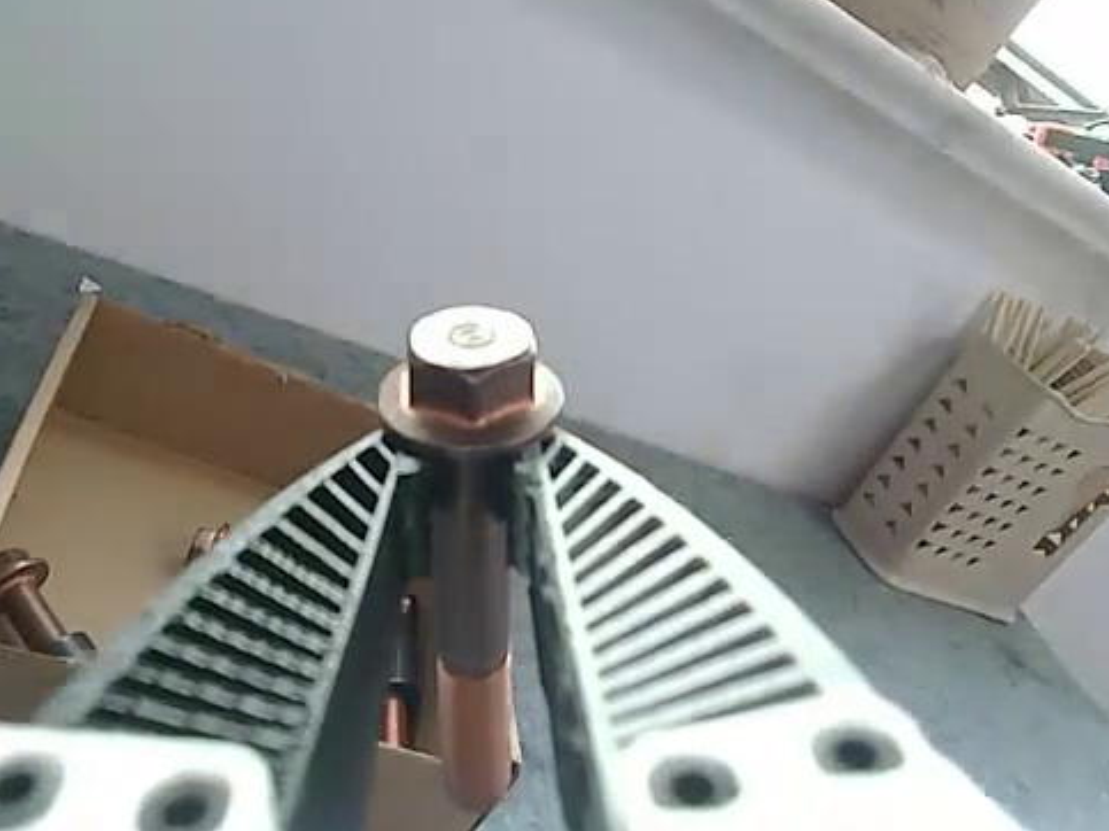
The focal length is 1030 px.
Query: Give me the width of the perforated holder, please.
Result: 4.6 inches.
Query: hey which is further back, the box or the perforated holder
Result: The perforated holder.
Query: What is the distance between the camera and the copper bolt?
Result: 4.8 inches.
